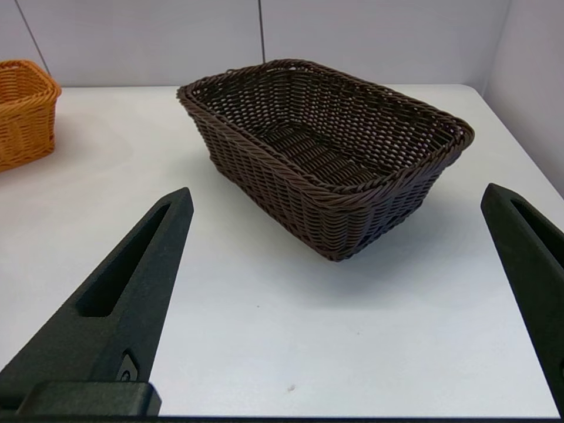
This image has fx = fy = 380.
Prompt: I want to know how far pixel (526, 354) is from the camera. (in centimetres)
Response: 26.5 cm

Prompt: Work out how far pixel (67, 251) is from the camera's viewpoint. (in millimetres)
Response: 381 mm

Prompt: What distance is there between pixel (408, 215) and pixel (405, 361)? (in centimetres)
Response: 16.3 cm

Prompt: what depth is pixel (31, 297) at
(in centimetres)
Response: 33.9 cm

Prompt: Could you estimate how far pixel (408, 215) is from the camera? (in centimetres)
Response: 38.6 cm

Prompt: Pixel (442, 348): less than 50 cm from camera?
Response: yes

